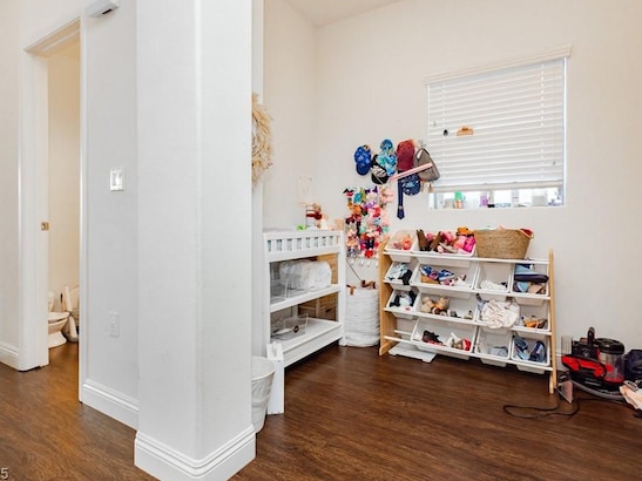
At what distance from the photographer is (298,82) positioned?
3.41m

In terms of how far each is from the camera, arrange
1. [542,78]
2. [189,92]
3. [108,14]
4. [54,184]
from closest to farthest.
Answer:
[189,92], [108,14], [542,78], [54,184]

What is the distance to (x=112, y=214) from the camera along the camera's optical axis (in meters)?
1.90

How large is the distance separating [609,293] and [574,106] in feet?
4.20

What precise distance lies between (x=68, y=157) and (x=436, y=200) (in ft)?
11.1

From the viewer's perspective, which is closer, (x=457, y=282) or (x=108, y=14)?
(x=108, y=14)

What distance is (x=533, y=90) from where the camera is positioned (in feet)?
8.82

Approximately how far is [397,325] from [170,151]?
7.80ft

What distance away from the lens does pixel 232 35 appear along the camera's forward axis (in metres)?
1.44

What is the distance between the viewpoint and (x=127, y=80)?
182 centimetres

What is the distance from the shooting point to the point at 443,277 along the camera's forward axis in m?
2.78

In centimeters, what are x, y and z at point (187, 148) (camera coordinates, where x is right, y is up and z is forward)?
(-48, 33, 133)

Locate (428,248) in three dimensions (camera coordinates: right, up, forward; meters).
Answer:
(0.82, -0.06, 2.84)

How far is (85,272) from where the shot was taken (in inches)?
79.1

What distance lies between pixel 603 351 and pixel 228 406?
219 centimetres

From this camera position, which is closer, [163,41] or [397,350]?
[163,41]

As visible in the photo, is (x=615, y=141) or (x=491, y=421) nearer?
(x=491, y=421)

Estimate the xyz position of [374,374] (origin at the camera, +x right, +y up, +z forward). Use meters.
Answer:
(0.36, -0.90, 2.50)

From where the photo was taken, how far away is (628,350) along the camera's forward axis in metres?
2.41

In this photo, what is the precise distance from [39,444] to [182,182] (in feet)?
4.54

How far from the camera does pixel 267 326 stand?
2292 mm

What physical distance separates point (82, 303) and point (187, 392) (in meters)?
1.07

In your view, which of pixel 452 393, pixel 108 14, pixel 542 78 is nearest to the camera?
pixel 108 14
